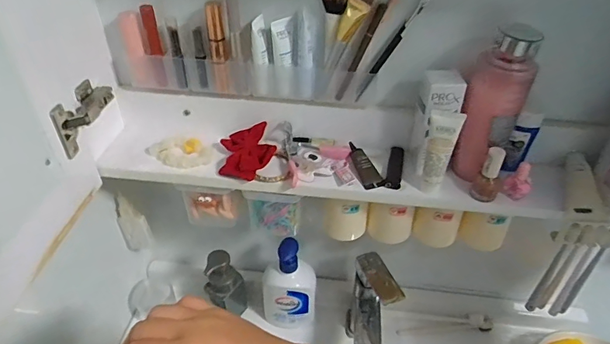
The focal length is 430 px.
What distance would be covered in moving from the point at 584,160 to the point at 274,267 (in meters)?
0.469

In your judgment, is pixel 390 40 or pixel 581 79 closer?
pixel 390 40

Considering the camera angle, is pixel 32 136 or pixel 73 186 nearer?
pixel 32 136

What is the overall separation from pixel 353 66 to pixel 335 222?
0.220 meters

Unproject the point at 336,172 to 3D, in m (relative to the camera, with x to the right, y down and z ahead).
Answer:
(0.040, 0.001, 0.539)

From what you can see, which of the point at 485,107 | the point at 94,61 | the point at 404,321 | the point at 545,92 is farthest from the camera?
the point at 404,321

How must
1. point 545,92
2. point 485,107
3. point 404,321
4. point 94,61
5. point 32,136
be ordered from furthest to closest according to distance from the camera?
point 404,321
point 545,92
point 94,61
point 485,107
point 32,136

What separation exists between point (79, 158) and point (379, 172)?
35.8 cm

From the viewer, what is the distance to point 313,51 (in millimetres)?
516

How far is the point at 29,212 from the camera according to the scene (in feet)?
1.447

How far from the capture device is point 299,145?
0.557m

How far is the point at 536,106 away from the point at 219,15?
21.93 inches

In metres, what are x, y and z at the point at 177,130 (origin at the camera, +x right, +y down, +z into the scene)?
(-0.173, -0.056, 0.592)

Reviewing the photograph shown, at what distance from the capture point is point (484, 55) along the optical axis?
17.70 inches

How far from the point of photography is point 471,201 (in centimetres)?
51.2

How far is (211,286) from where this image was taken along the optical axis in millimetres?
702

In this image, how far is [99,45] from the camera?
544 millimetres

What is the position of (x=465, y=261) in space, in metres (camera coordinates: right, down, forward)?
(0.294, 0.164, 0.762)

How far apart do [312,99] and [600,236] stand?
1.343ft

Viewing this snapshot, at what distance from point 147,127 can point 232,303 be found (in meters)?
0.380

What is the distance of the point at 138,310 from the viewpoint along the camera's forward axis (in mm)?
739

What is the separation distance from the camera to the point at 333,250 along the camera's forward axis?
77.7 centimetres

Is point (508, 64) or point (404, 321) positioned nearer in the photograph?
point (508, 64)
